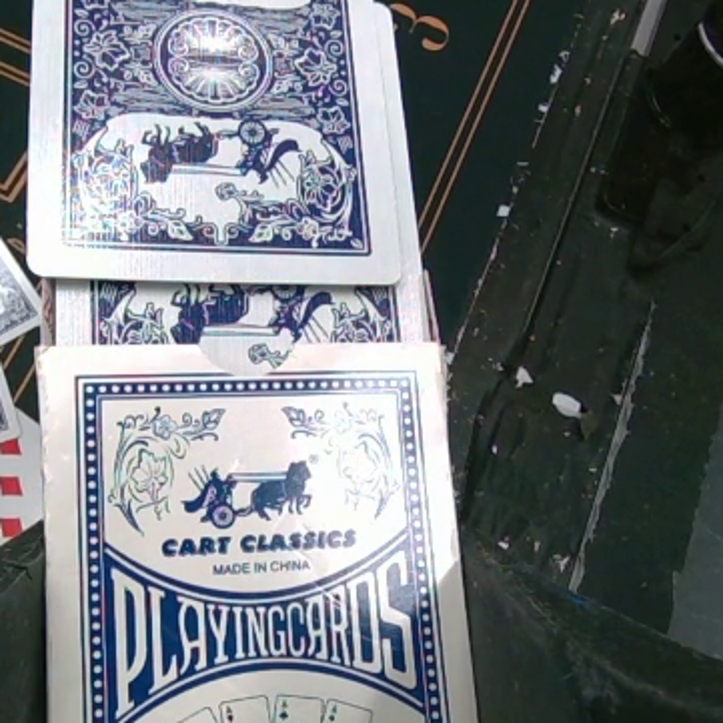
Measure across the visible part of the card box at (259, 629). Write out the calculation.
Real size: about 6.2 cm
Edge pixels: (48, 634), (466, 625)
Size in pixels = sqrt((466 - 48)^2 + (634 - 625)^2) = 418 px
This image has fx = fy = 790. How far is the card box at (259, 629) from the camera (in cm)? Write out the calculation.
Distance from the camera = focal length * real size / size in pixels = 790 * 6.2 / 418 = 11.7 cm
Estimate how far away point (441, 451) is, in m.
0.13
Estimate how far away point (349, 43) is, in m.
0.14
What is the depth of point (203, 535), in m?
0.12
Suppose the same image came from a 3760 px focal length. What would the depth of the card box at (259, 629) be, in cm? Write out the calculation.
Distance from the camera = focal length * real size / size in pixels = 3760 * 6.2 / 418 = 55.8 cm
